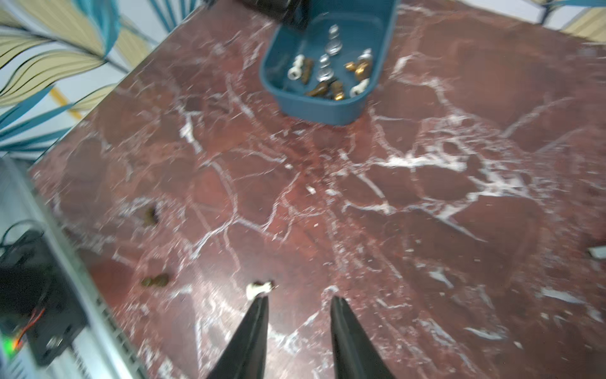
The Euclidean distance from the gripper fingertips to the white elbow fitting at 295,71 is 35.1 cm.
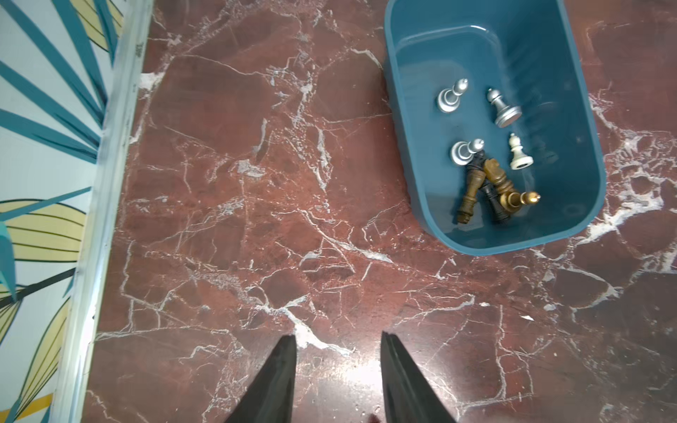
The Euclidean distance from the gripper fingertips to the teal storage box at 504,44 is 34.2 cm.
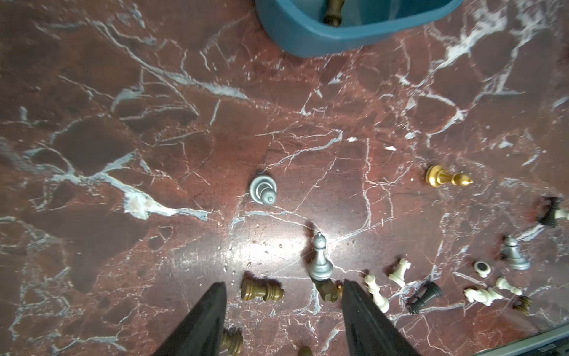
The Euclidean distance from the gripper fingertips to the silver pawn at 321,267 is 11.0 cm.
